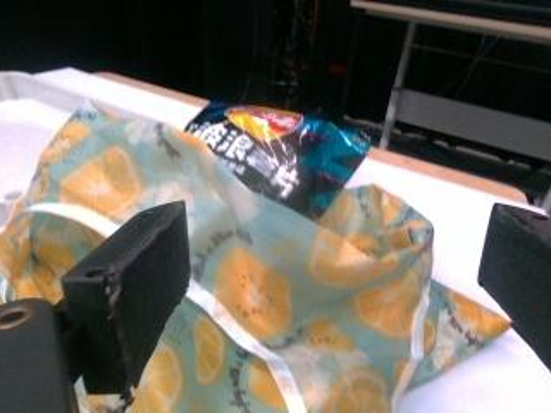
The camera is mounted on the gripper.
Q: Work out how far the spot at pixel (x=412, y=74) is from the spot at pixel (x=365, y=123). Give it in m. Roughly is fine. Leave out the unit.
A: 0.5
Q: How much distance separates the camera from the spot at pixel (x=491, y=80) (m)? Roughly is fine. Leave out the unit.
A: 1.6
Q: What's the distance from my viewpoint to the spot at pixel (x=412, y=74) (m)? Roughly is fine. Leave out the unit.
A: 1.7
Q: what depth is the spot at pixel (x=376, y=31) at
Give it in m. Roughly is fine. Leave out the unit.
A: 1.9
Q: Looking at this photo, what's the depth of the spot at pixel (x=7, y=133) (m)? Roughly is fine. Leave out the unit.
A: 0.5
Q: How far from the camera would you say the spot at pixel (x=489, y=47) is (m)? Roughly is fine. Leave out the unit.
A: 1.5
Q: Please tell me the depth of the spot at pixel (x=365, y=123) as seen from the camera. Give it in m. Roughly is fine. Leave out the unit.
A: 2.2
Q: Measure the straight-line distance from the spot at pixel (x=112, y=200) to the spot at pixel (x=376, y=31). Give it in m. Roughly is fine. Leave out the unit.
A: 2.1
